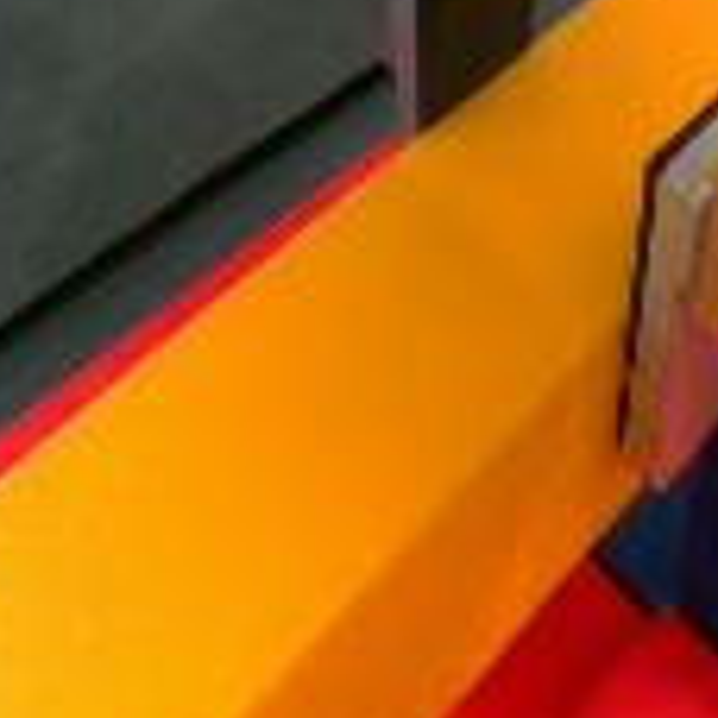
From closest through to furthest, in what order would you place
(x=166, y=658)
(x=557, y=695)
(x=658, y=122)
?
1. (x=166, y=658)
2. (x=658, y=122)
3. (x=557, y=695)

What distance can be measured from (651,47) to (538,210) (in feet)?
0.111

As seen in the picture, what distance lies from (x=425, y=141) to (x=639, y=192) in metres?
0.030

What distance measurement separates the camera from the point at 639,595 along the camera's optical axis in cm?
21.5

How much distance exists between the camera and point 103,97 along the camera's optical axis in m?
0.360

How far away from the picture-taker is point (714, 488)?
17.6 centimetres

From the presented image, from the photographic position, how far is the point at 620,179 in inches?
5.27

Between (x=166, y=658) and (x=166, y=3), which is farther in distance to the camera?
(x=166, y=3)

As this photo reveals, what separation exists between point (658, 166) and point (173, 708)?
6.6cm

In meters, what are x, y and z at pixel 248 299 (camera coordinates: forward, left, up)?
(0.124, 0.013, 0.005)

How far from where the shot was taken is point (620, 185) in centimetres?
13.3

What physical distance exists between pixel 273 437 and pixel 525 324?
0.032 metres

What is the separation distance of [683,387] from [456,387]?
0.095 feet

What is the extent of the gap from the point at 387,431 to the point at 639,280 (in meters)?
0.033

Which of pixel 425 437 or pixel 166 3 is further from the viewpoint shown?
pixel 166 3

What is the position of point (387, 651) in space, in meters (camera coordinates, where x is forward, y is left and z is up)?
(0.110, -0.003, -0.025)

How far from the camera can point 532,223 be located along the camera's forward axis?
130mm

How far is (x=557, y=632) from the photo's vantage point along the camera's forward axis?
212mm

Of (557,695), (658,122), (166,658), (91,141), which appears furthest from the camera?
(91,141)

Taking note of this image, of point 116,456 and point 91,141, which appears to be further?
point 91,141

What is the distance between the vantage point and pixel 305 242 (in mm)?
129

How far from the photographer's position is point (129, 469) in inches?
4.38

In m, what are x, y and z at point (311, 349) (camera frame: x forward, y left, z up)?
(0.119, 0.005, 0.001)
